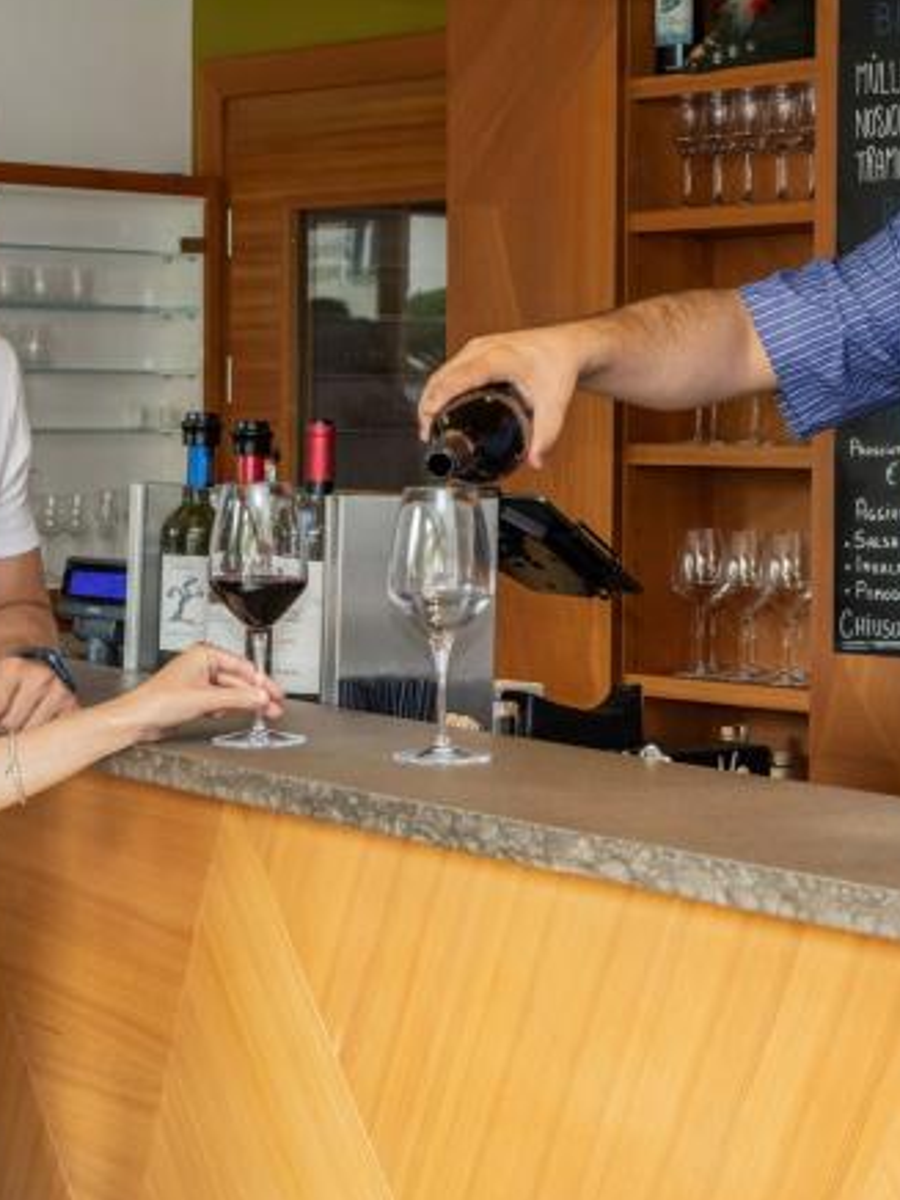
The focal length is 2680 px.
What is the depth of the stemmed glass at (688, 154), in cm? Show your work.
Opposite edges: (691, 93), (691, 203)
Actual span ≈ 22.5 cm
Apparent span = 203 − 93 = 110 px
Distance = focal length × actual span / apparent span = 2680 × 22.5 / 110 = 548.2 cm
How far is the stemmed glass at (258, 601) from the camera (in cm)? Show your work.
Opposite edges: (259, 478), (258, 749)
Actual span ≈ 24.7 cm
Apparent span = √((259 − 258)² + (749 − 478)²) = 271 px
Distance = focal length × actual span / apparent span = 2680 × 24.7 / 271 = 244.3 cm
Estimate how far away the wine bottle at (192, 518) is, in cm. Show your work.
Opposite edges: (193, 411), (179, 650)
Actual span ≈ 26.1 cm
Apparent span = √((193 − 179)² + (650 − 411)²) = 239 px
Distance = focal length × actual span / apparent span = 2680 × 26.1 / 239 = 292.7 cm
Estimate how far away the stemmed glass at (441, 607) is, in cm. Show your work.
Opposite edges: (443, 482), (443, 767)
Actual span ≈ 24.4 cm
Apparent span = 767 − 482 = 285 px
Distance = focal length × actual span / apparent span = 2680 × 24.4 / 285 = 229.4 cm
